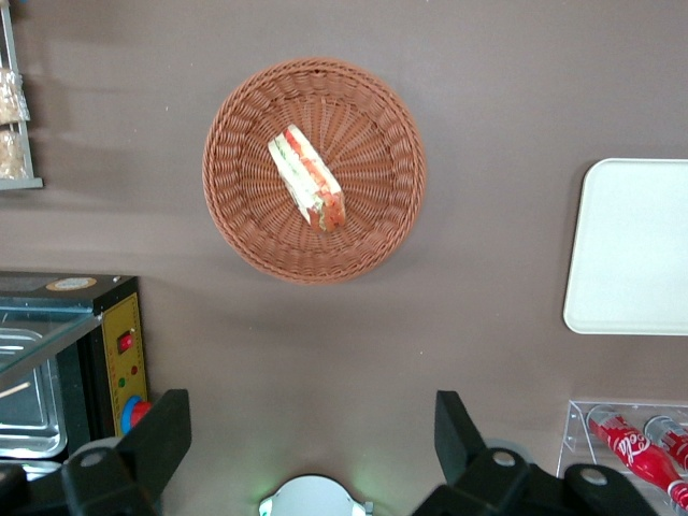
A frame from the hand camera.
Is the cream rectangular tray at [634, 247] or is the sandwich at [306, 177] the farther one from the camera? Reply in plain English.
Answer: Of the two, the cream rectangular tray at [634, 247] and the sandwich at [306, 177], the farther is the cream rectangular tray.
The round reddish-brown wicker basket at [237, 215] is how far from the camera? No need to be exact. Reply in plain English.
Answer: The distance between the lens and the round reddish-brown wicker basket at [237, 215] is 0.59m.
I'm wondering how far the surface at [6, 359] is from the surface at [460, 258]. No need to be exact. Reply in plain English.
Answer: Measured point to point, the surface at [460, 258] and the surface at [6, 359] are 0.56m apart.
Please report the distance between the lens and the surface at [543, 16]. No need to be exact. Reply in plain English.
Answer: The surface at [543, 16] lies at roughly 0.55m from the camera.
